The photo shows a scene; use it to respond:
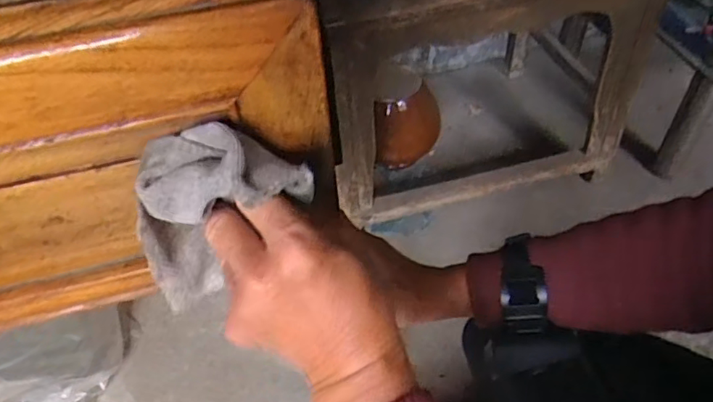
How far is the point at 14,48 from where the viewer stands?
0.848 feet

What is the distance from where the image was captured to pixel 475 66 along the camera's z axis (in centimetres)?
152.1

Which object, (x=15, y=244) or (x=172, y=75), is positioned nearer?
(x=172, y=75)

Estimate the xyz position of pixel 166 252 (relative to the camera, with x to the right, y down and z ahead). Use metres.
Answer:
(-0.123, 0.034, 0.358)

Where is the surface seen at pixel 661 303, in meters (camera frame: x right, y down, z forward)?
(0.225, 0.076, 0.417)

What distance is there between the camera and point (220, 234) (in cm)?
31.0

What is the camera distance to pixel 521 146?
1.32 m

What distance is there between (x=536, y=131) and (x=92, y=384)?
1.07 metres

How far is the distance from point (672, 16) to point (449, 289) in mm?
1039

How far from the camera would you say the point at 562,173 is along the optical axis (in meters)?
1.15

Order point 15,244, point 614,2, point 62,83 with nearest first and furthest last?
point 62,83 < point 15,244 < point 614,2

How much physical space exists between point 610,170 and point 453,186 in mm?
361

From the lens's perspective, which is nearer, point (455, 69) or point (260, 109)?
point (260, 109)

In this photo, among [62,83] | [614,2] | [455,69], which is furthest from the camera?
[455,69]

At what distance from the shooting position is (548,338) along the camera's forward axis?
44.2cm

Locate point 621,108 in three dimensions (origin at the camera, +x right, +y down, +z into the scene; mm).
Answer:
(516, -180, 1096)

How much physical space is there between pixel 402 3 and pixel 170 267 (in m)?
0.58

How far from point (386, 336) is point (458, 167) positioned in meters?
1.04

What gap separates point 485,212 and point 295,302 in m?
0.90

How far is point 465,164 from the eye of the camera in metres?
1.31

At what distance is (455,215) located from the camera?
1130 mm

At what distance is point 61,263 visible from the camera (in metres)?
0.38

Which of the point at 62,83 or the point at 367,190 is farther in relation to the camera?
the point at 367,190
